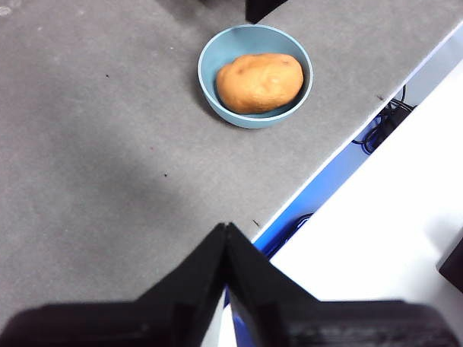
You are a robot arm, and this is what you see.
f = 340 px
To aim at the potato seen at (259, 82), where should the TCP go, across and up or down?
Options: right by 3.4 cm and up by 2.7 cm | left by 3.4 cm and down by 2.7 cm | left by 3.4 cm and up by 2.7 cm | right by 3.4 cm and down by 2.7 cm

right by 3.4 cm and up by 2.7 cm

What's the left-right separation from the fingertips to the bowl seen at (211, 96) in cm?

left by 1.6 cm

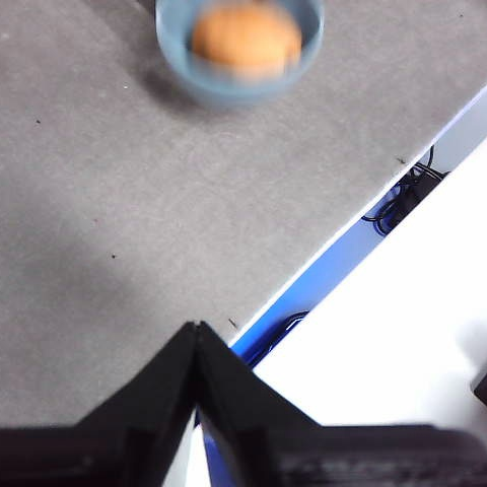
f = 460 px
To aim at the bowl seen at (239, 51), where should the TCP go, across and up or down?
Options: left by 3.5 cm and down by 8.6 cm | left by 3.5 cm and up by 8.6 cm | right by 3.5 cm and up by 8.6 cm | right by 3.5 cm and down by 8.6 cm

right by 3.5 cm and up by 8.6 cm

